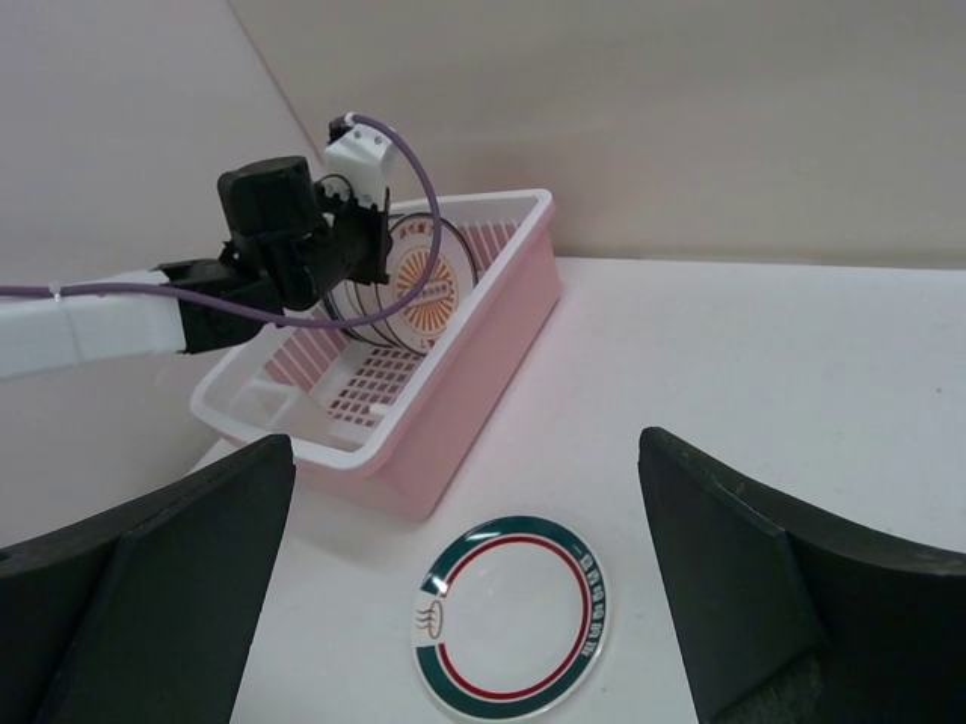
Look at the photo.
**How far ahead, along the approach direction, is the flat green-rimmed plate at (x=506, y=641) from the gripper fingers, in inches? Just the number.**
2.5

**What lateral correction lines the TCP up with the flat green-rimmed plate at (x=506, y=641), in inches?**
right by 0.9

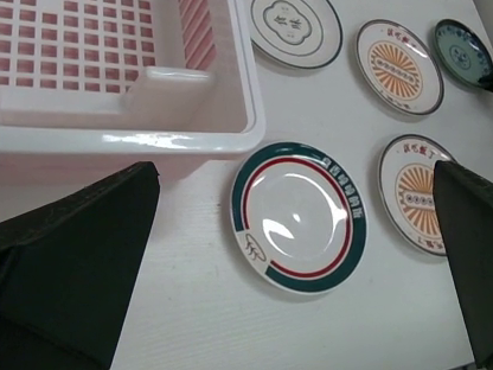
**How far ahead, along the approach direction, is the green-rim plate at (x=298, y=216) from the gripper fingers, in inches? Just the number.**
6.8

